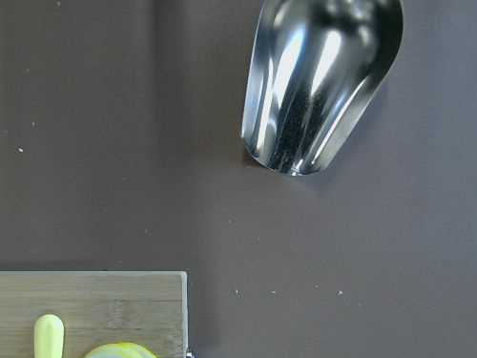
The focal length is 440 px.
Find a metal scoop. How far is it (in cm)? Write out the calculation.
Position in the image: (322, 52)
Endpoints: (249, 72), (374, 92)
Size in the image = sqrt((374 - 249)^2 + (92 - 72)^2) = 127 px
Actual size ≈ 8.9 cm
Depth = focal length * actual size / size in the image = 440 * 8.9 / 127 = 30.8 cm
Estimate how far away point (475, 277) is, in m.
0.339
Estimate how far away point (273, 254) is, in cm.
34.7
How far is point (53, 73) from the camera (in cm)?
35.1
